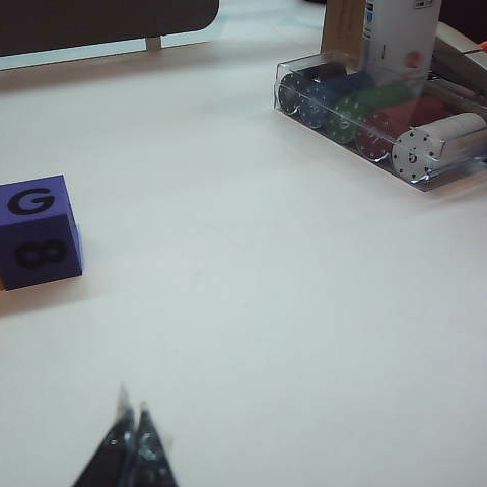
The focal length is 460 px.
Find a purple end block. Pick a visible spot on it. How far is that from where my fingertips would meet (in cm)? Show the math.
Where the fingertips would meet: pixel (135, 421), depth ≈ 9.6 cm
Purple end block: pixel (28, 230), depth ≈ 28.2 cm
Forward = object depth - fingertip depth = 28.2 - 9.6 = 18.6 cm
Right of the fingertips ≈ -8.2 cm
Down from the fingertips ≈ -4.4 cm
Straight-line distance = √(forward² + right² + down²) = √(18.6² + (-8.2)² + (-4.4)²) = 20.8 cm
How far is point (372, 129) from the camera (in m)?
0.393
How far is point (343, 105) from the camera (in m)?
0.421
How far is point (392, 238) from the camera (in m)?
0.321
